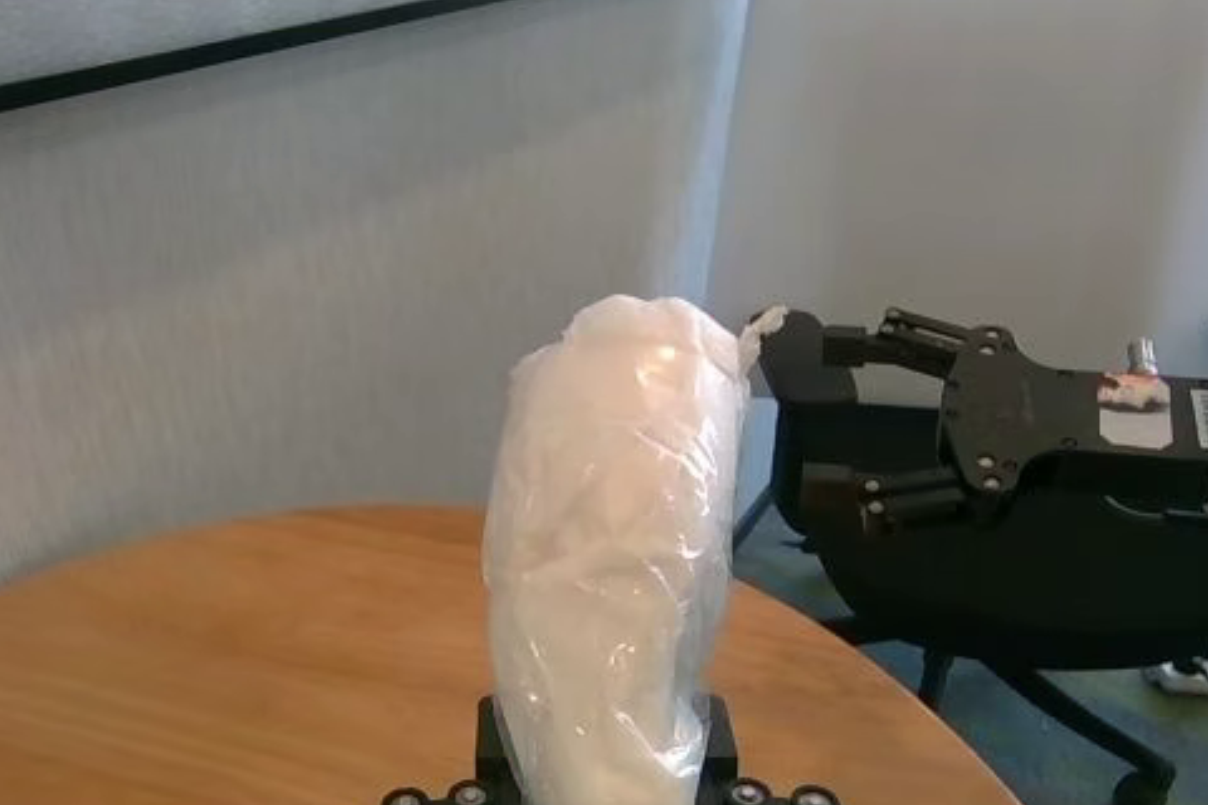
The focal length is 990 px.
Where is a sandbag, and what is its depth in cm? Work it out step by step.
Pixel: (610, 589)
Edge pixels: (485, 587), (723, 612)
Size in pixels = √((723 − 485)² + (612 − 587)²) = 239 px
Real size ≈ 3.9 cm
Depth = focal length × real size ÷ size in pixels = 990 × 3.9 ÷ 239 = 16.2 cm
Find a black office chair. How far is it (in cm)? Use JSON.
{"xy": [1058, 572], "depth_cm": 93.8}
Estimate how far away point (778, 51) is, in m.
1.126
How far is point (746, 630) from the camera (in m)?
0.493
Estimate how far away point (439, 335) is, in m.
0.833
